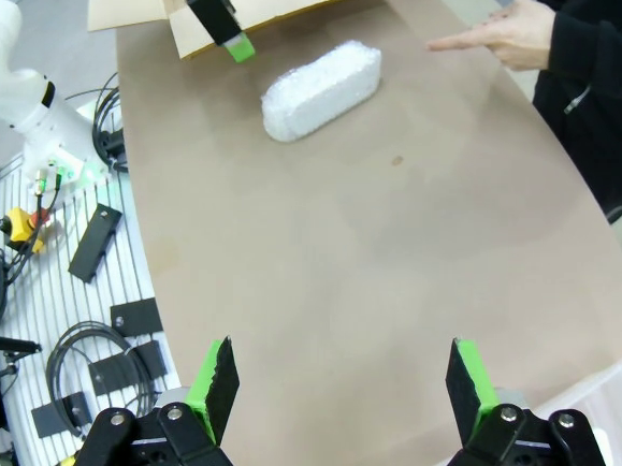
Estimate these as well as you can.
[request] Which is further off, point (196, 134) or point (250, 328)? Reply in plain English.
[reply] Comparing how far point (196, 134) and point (250, 328) are from the camera, the farther is point (196, 134).
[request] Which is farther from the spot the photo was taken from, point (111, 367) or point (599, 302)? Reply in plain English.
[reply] Of point (111, 367) and point (599, 302), the one sitting further away is point (111, 367).
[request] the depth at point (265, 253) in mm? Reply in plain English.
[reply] From the viewpoint of this photo, point (265, 253) is 472 mm away.
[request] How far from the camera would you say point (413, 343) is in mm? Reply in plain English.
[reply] As far as I can tell, point (413, 343) is 415 mm from the camera.
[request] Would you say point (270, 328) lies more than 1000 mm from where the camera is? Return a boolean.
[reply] false
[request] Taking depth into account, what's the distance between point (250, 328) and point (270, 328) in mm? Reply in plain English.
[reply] Point (250, 328) and point (270, 328) sit about 23 mm from each other.
